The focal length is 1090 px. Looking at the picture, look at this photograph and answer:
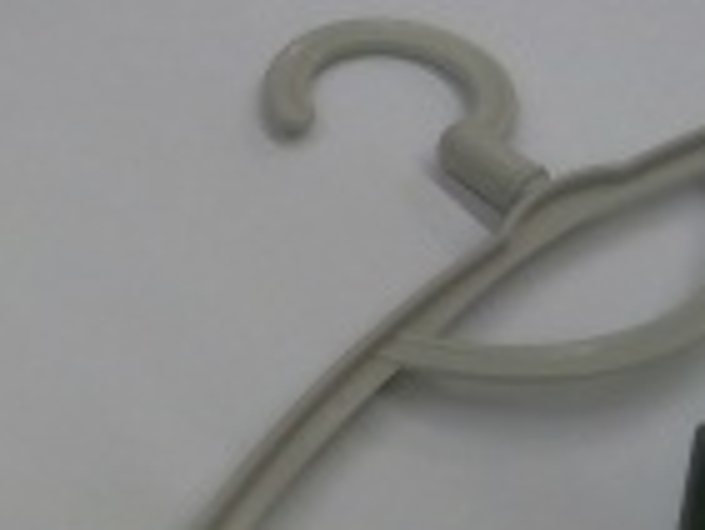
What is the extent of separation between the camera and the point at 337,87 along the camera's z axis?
302mm

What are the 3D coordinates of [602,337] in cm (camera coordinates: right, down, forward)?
(5.2, 1.6, 24.2)

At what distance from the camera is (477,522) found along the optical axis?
21.9 cm

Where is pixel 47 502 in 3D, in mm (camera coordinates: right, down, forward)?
(-61, 47, 208)

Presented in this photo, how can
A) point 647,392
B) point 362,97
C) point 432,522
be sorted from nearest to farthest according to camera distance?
point 432,522, point 647,392, point 362,97

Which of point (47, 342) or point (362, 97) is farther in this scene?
point (362, 97)

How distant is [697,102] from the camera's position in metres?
0.316

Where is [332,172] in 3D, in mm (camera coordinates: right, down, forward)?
(-6, -23, 280)

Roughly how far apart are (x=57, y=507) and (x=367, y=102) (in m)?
0.143

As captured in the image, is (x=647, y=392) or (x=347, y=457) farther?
(x=647, y=392)

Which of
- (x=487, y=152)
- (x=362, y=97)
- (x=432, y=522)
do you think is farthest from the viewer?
(x=362, y=97)

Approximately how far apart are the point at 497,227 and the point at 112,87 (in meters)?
0.107

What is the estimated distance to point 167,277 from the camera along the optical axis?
25.1cm

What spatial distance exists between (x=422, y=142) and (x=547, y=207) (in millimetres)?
40

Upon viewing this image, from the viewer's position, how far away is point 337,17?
12.70 inches

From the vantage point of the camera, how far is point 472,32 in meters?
0.325

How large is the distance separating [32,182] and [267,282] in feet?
0.214

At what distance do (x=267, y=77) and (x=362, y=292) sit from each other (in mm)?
74

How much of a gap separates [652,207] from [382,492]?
0.109m

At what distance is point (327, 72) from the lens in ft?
1.005

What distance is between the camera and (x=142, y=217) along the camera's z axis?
0.859 ft

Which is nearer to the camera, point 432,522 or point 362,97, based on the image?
point 432,522

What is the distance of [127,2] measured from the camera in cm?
31.6
